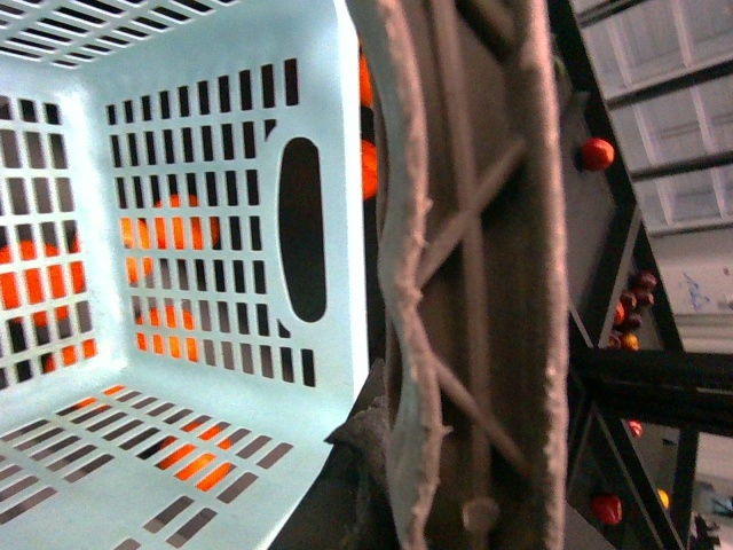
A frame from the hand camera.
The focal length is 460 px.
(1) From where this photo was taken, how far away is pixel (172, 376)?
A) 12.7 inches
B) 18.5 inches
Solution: A)
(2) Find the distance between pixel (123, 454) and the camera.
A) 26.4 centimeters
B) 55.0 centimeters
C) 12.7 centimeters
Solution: A)
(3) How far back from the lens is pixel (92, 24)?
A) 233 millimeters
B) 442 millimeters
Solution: A)
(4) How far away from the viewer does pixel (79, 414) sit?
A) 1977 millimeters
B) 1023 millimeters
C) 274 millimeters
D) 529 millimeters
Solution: C)
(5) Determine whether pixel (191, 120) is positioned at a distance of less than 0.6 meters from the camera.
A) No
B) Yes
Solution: B)
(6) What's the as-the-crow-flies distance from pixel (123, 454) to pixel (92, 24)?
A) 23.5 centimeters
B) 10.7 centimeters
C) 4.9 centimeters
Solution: A)
